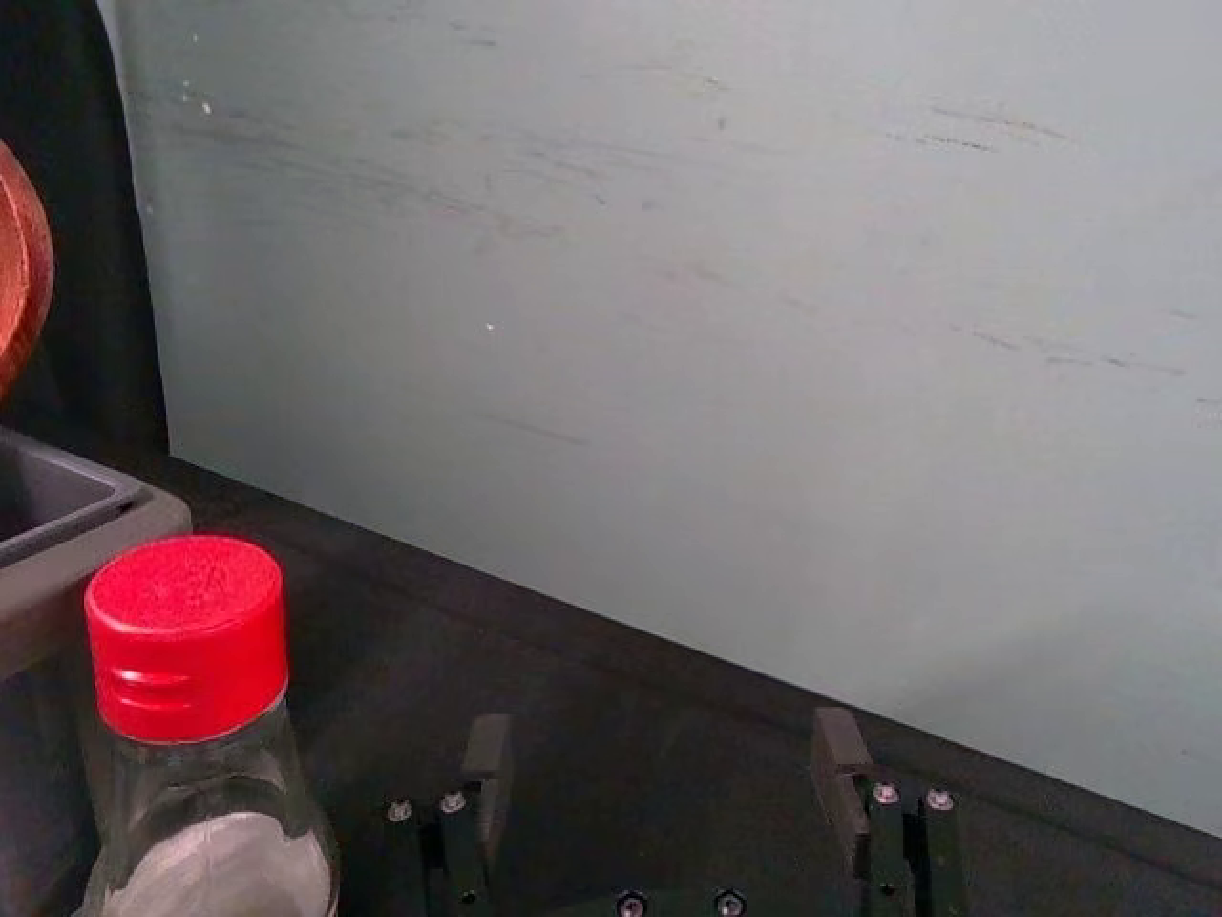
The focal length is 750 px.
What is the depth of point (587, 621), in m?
0.409
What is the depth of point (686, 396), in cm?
67.5
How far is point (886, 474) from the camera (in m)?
0.642
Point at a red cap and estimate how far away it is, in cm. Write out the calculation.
Position in the image: (184, 612)
Edges: (176, 539), (201, 740)
Span in the image = √((201 − 176)² + (740 − 539)²) = 203 px
True span ≈ 3.4 cm
Depth = focal length × true span / span in the image = 750 × 3.4 / 203 = 12.6 cm
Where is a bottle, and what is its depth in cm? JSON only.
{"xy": [218, 831], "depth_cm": 13.6}
